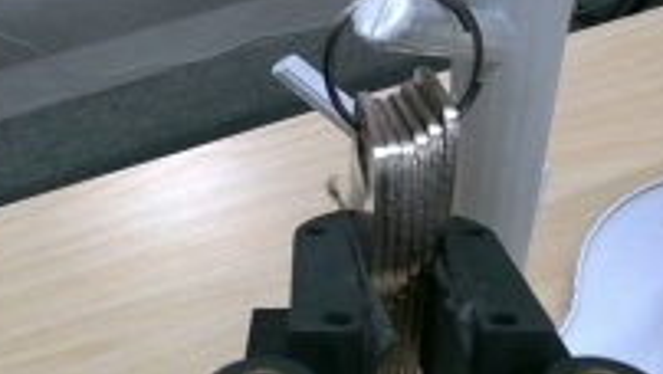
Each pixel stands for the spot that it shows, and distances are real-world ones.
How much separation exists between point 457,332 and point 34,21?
6.532 ft

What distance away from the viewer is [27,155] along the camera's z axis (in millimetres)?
1463

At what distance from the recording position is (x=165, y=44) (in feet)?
5.642

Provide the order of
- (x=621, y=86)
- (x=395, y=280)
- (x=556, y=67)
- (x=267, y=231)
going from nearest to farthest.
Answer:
(x=395, y=280)
(x=556, y=67)
(x=267, y=231)
(x=621, y=86)

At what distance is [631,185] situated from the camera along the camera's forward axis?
359 mm

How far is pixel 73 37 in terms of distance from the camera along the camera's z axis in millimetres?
1779

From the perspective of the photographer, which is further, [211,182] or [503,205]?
[211,182]

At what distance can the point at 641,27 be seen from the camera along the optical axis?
1.504ft

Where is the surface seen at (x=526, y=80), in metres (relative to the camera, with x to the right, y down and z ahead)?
(0.034, -0.018, 0.124)

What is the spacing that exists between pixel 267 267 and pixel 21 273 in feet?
0.402

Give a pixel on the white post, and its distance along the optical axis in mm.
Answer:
[520, 8], 115 mm

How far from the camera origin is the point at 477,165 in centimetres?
13.9

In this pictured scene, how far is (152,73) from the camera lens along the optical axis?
1.634 metres

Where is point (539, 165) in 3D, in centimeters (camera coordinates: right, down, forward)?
(4.1, -0.4, 14.1)

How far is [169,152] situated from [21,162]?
0.305 metres

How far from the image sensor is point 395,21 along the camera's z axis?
3.52 inches

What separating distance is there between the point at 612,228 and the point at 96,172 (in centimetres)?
123.7

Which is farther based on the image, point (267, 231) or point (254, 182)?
point (254, 182)
